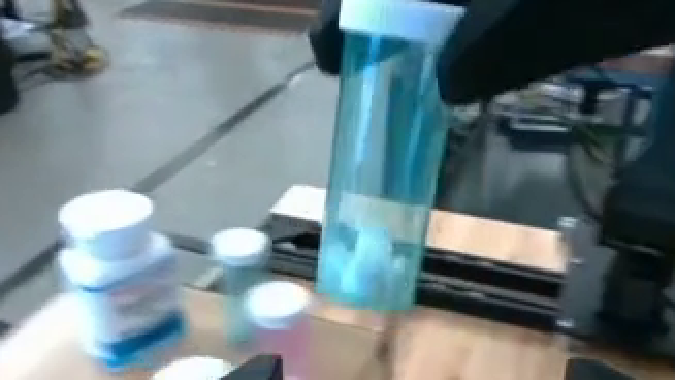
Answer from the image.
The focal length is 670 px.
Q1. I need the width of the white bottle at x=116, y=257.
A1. Somewhere near 5.1 centimeters.

